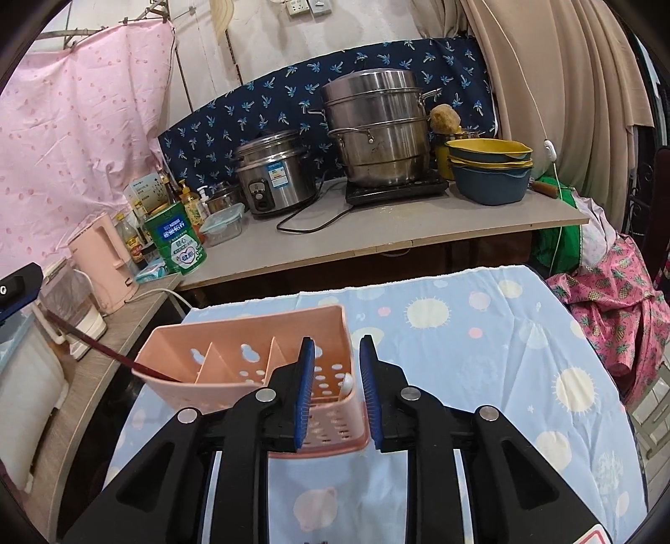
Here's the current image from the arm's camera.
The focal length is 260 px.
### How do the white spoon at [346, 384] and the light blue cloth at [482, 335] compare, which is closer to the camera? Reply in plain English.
Going with the white spoon.

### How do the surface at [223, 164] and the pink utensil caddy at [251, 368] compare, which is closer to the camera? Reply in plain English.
Going with the pink utensil caddy at [251, 368].

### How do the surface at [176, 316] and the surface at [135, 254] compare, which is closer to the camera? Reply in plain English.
Going with the surface at [176, 316].

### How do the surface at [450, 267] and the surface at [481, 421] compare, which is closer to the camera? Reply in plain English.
Going with the surface at [481, 421].

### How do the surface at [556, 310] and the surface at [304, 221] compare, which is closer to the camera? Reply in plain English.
Going with the surface at [556, 310].

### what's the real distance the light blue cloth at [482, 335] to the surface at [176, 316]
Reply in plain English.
71.2 cm

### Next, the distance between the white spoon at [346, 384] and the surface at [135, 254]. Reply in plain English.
approx 99.4 cm

